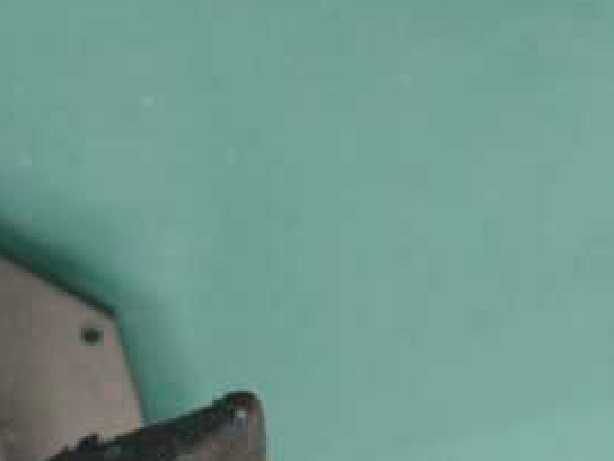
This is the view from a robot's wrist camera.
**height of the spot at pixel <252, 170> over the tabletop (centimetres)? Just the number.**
0.0

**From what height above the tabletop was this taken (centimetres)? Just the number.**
39.7

